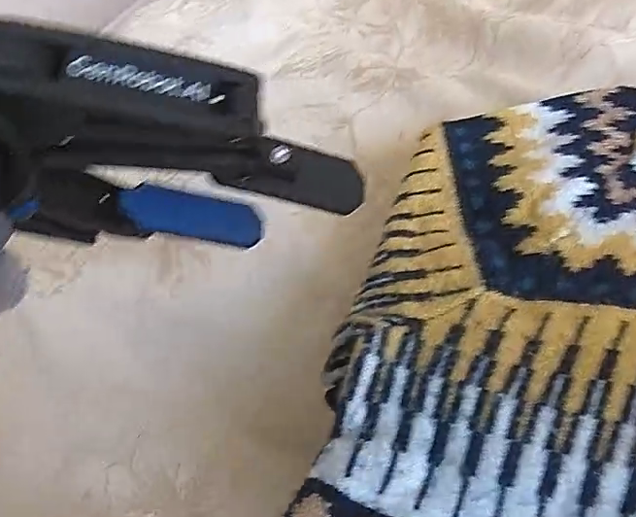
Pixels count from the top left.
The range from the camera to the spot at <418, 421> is 0.201m.
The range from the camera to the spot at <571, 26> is 0.377m.
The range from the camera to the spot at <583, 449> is 0.177m.
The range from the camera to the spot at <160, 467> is 0.275m.
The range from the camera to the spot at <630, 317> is 0.199m.
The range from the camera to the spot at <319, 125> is 0.398m.
